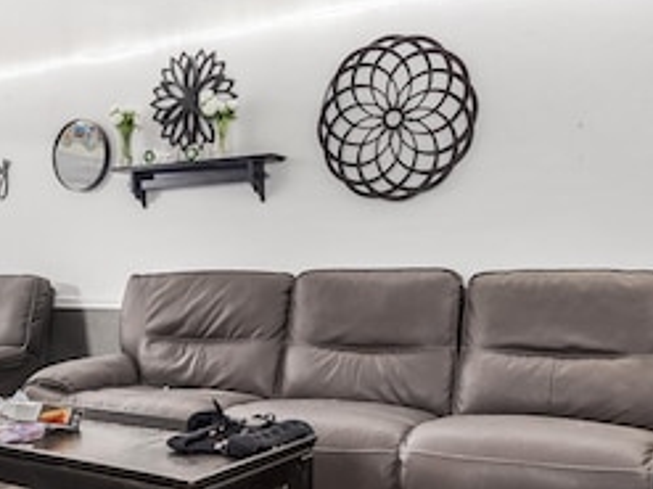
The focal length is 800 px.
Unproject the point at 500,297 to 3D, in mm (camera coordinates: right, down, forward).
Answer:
(707, 222, 3347)

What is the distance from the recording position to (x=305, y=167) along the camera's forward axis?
4097 millimetres

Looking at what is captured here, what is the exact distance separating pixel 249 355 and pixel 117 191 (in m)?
1.54

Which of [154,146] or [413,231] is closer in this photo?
[413,231]

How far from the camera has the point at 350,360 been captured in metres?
3.56

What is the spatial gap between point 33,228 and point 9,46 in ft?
3.75

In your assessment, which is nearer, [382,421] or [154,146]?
[382,421]

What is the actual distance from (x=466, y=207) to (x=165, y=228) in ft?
5.75

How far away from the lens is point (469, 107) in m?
3.71

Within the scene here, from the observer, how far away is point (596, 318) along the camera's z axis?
10.3ft

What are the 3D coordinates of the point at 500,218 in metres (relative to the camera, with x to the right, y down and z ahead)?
(0.77, -0.11, 3.65)

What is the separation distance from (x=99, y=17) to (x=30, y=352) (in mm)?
1922

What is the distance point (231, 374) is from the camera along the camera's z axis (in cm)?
377

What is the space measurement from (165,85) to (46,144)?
1.04 meters

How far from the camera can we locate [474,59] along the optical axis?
12.2 feet

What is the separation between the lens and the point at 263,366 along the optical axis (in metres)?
3.74

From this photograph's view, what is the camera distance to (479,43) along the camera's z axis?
12.2ft

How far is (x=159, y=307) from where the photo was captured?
160 inches

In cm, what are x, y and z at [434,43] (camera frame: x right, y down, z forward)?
(49, -92, 379)

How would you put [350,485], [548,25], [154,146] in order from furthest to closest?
[154,146] → [548,25] → [350,485]

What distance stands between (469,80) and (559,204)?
27.4 inches

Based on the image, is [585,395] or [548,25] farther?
[548,25]

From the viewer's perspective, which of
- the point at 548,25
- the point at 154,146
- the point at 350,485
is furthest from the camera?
the point at 154,146
